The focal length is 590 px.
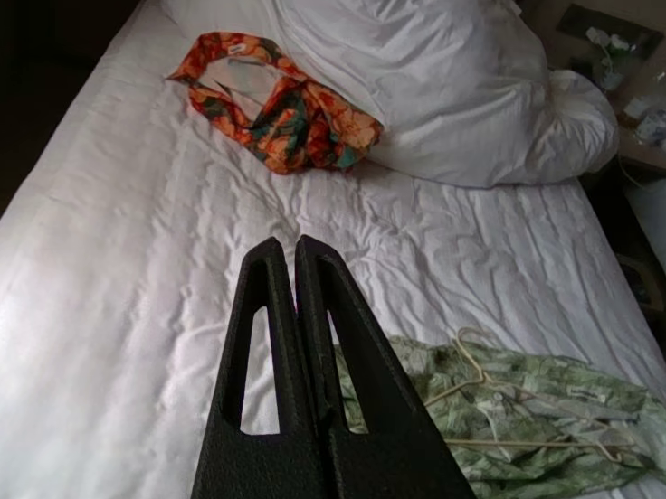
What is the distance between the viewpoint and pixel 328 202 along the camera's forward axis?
1.136m

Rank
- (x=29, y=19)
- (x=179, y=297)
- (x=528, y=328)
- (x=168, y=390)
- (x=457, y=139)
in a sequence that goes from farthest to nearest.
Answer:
(x=29, y=19) > (x=457, y=139) > (x=528, y=328) > (x=179, y=297) > (x=168, y=390)

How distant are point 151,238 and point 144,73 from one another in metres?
0.495

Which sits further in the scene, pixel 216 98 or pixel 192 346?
pixel 216 98

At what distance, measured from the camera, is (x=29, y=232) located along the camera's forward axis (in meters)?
0.810

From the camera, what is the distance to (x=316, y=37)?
125.2 centimetres

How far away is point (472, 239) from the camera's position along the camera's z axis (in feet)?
3.963

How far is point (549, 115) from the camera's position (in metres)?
1.404

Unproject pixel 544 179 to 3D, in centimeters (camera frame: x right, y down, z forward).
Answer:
(47.0, -15.7, 142.1)

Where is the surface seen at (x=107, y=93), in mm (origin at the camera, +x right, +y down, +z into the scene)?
(-454, -315, 1125)

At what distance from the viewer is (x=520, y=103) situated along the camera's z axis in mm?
1297

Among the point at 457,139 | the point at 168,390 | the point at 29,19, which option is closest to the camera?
the point at 168,390

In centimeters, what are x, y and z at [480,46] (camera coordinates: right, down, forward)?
(28.3, -40.2, 123.4)

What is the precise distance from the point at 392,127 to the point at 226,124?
33.8cm

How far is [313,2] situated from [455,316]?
0.708 meters

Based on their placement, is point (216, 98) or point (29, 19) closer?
point (216, 98)

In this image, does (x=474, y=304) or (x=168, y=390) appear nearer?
(x=168, y=390)

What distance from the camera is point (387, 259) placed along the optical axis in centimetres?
106.7

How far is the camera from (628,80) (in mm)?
2285

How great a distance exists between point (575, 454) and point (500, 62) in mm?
787

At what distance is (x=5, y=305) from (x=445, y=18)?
976mm

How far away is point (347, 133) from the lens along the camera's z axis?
3.813 feet

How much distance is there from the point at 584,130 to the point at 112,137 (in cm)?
108.1
